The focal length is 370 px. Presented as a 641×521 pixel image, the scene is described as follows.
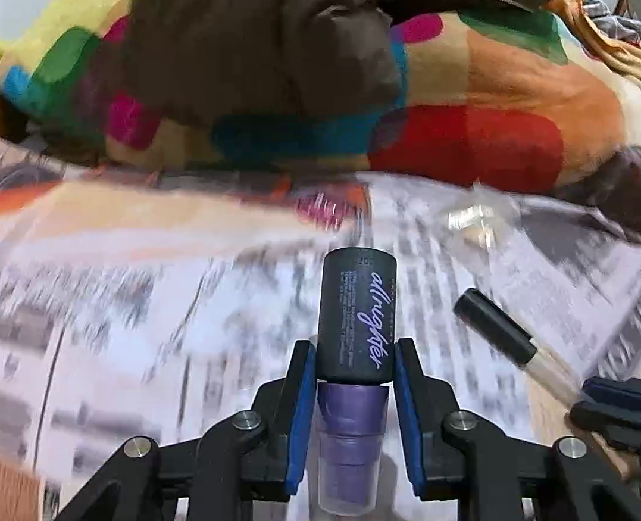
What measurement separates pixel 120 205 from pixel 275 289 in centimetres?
12.1

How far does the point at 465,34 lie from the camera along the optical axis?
0.24 meters

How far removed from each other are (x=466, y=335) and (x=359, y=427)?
83mm

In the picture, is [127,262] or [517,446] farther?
[127,262]

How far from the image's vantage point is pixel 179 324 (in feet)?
0.52

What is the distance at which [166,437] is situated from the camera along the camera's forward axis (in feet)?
0.41

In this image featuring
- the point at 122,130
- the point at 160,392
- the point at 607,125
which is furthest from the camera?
the point at 122,130

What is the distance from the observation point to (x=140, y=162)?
1.072ft

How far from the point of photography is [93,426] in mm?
124

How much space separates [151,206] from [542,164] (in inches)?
11.99

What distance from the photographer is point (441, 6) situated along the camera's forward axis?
26.2 cm

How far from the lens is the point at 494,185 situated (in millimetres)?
283

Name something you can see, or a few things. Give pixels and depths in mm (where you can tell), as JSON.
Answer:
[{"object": "purple bottle", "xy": [355, 327], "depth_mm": 106}, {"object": "newspaper", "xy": [116, 292], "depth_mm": 167}, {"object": "clear wrapper", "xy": [471, 224]}]

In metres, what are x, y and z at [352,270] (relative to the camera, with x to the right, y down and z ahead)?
(0.010, 0.003, 0.111)

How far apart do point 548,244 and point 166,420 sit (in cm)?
23.6

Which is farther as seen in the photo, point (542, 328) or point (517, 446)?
point (542, 328)

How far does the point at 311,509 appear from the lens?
4.44 inches

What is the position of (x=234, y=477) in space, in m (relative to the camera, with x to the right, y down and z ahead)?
(-0.018, 0.043, 0.063)
